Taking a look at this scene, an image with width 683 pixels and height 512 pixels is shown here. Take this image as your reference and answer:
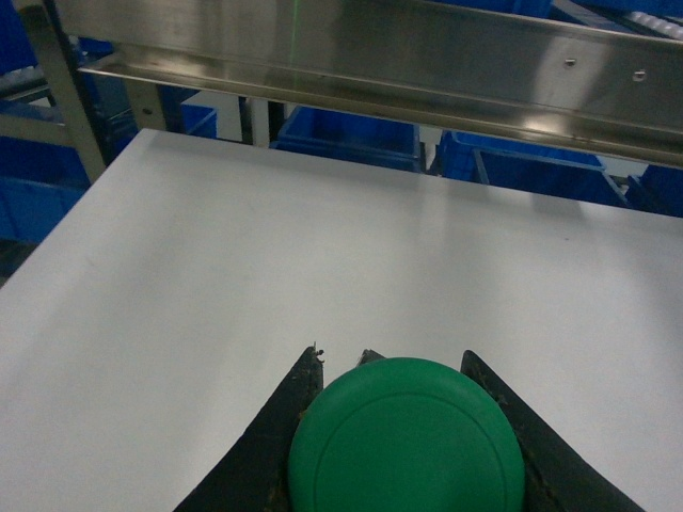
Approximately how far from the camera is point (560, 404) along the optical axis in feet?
1.087

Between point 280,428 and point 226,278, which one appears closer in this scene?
point 280,428

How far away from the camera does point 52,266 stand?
37.2 centimetres

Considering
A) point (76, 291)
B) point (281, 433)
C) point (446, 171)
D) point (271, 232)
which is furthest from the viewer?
point (446, 171)

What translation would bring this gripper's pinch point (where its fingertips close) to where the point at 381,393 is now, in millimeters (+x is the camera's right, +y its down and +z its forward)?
(-4, -2, -33)

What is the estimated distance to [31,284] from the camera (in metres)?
0.357

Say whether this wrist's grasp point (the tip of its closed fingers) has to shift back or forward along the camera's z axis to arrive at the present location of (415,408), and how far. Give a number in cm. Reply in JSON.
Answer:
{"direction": "back", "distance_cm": 3.4}

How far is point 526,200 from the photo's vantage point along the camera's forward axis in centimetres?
49.9

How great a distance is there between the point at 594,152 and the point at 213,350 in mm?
409

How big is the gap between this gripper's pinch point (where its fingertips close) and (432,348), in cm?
26.1

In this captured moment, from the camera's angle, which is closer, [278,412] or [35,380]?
[278,412]

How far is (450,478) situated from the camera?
0.064 meters

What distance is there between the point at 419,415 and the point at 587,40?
1.326ft

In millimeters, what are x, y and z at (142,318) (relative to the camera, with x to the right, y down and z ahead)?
(-167, 44, 343)

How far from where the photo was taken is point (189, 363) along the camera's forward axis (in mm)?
320

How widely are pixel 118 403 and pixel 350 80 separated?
0.335 m

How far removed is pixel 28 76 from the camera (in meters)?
0.742

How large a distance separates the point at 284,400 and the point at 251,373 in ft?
0.848

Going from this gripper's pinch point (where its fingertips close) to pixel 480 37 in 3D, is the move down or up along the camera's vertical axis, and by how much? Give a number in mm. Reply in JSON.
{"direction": "up", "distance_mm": 211}

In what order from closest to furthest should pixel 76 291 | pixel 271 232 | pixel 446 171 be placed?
pixel 76 291
pixel 271 232
pixel 446 171

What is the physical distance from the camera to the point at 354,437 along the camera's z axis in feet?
0.215

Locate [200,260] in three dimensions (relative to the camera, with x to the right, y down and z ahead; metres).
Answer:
(-0.135, -0.003, 0.388)

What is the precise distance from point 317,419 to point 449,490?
0.022m

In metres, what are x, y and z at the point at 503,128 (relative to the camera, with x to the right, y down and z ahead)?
(0.153, -0.136, 0.425)

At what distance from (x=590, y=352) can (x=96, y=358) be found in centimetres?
40.1

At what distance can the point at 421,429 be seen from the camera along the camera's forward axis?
66mm

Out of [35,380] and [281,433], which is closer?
[281,433]
